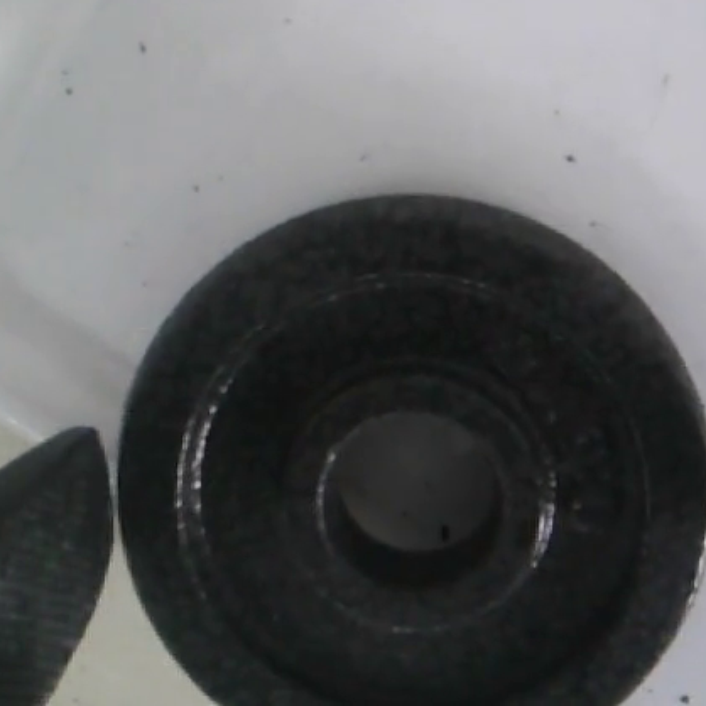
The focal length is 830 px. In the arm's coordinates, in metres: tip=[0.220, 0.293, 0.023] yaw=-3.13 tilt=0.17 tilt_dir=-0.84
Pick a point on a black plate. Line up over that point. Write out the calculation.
Black plate: pixel (419, 468)
Spot straight below the gripper: (471, 454)
Offset right in the image ~ -0.009 m
Offset up in the image ~ -0.008 m
Image right, in the arm's axes = (cos(yaw), sin(yaw)) = (cos(-3.13), sin(-3.13)) = (-1.000, -0.012)
Image up, in the arm's axes = (-sin(yaw), cos(yaw)) = (0.012, -1.000)
Move = offset right * image right + offset up * image up = -0.009 * (-1.000, -0.012) + (-0.008) * (0.012, -1.000) = (0.009, 0.008) m
New position = tip + move = (0.220, 0.293) + (0.009, 0.008) = (0.229, 0.301) m
Length of the move = sqrt(0.009**2 + 0.008**2) = 0.012 m
Lined up before moving (within 0.02 m)? 0.012 < 0.02, so yes
